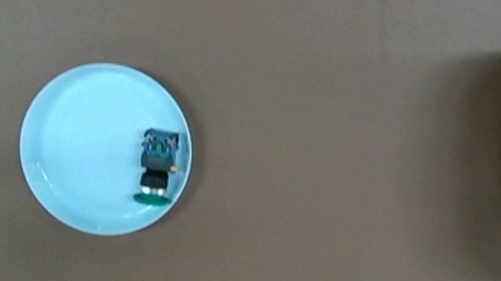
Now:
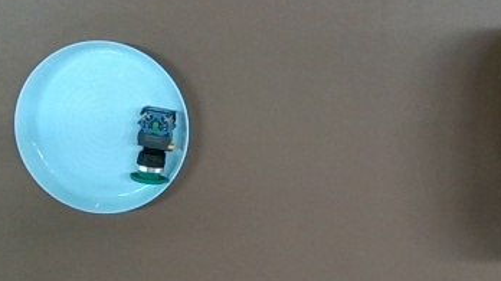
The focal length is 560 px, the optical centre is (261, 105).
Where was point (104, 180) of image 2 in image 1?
[107, 202]
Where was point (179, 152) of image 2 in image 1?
[181, 173]
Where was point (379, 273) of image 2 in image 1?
out of view
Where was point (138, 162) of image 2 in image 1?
[141, 183]
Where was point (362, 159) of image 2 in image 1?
[362, 180]
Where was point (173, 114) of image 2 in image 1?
[176, 136]
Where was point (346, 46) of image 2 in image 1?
[346, 70]
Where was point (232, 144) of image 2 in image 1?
[234, 166]
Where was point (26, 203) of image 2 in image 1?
[30, 224]
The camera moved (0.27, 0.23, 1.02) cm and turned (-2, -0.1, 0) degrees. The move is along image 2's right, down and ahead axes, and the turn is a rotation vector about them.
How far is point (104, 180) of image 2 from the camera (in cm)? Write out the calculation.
Same point in image 1: (107, 202)
Lens distortion: small
With the camera's turn undone = (107, 202) rotated by (2, 0.1, 0) degrees = (109, 182)
Parallax in x = 109 − 104 = 5 px, too small to triangulate
Depth by eye ≈ 60.7 cm
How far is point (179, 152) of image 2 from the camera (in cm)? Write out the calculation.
Same point in image 1: (181, 173)
Lens distortion: small
With the camera's turn undone = (181, 173) rotated by (2, 0.1, 0) degrees = (182, 153)
Parallax in x = 182 − 179 = 3 px, too small to triangulate
Depth by eye ≈ 59.0 cm
